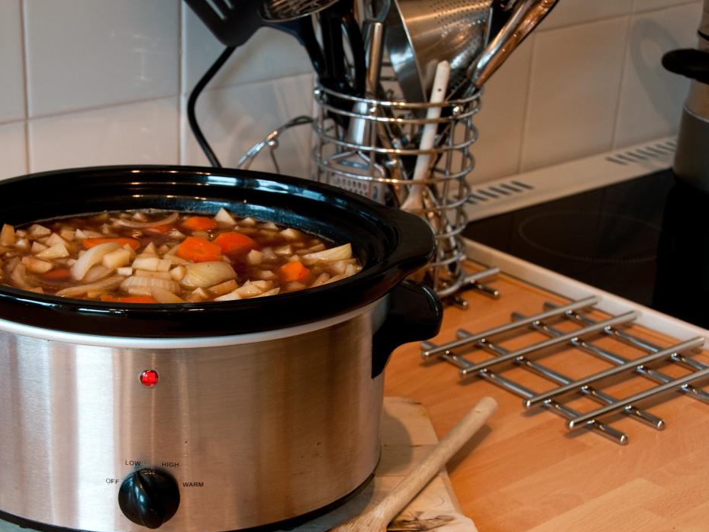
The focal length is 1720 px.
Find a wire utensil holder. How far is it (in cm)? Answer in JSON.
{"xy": [391, 169], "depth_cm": 144.4}
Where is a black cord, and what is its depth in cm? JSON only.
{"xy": [192, 105], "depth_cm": 146.6}
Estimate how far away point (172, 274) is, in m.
1.142
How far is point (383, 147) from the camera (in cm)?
144.4
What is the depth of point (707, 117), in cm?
169.6
